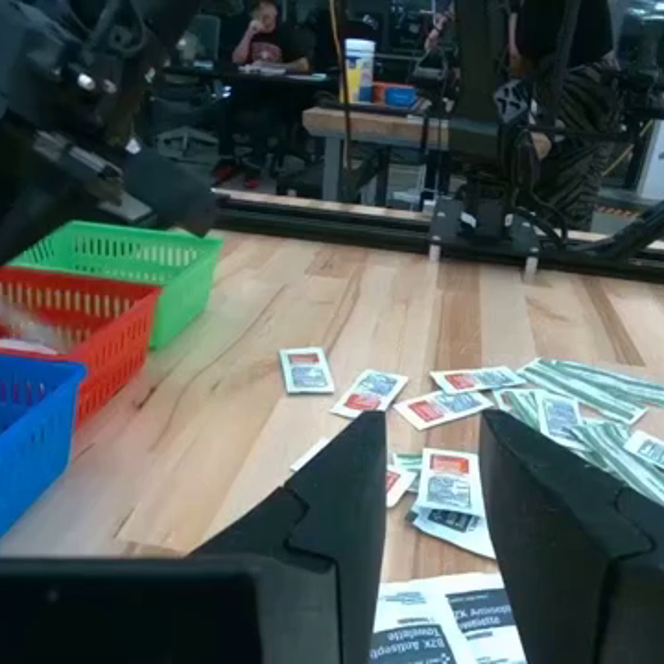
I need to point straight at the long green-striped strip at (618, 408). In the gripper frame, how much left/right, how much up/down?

Move 152 millimeters to the right and 130 millimeters down.

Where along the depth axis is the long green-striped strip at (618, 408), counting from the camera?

Maybe 409 millimeters.

